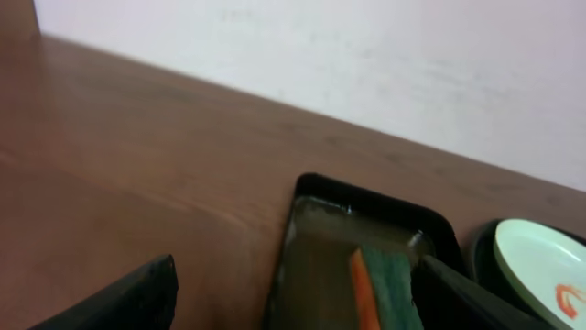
> Give me the depth of the tray seen at (344, 216).
1. 640 millimeters 2. 361 millimeters 3. 115 millimeters 4. 203 millimeters
2.
> Looking at this frame, should the TCP go left to align with the tray seen at (344, 216)?
1. No 2. Yes
1.
